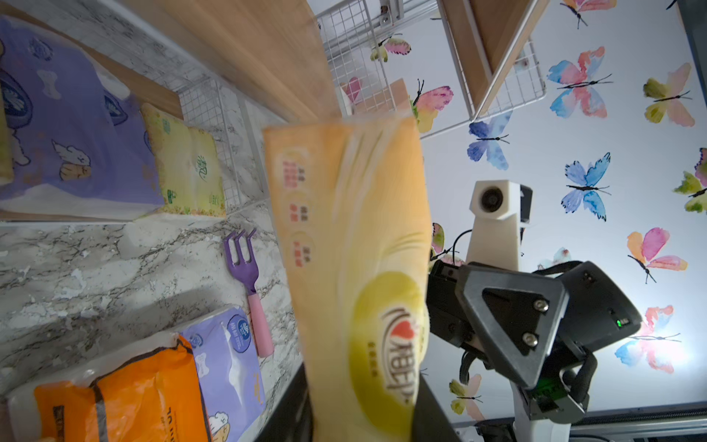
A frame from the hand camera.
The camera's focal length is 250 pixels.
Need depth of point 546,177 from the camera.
601 mm
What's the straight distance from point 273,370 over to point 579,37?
939 mm
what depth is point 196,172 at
321 mm
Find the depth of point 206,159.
339 mm
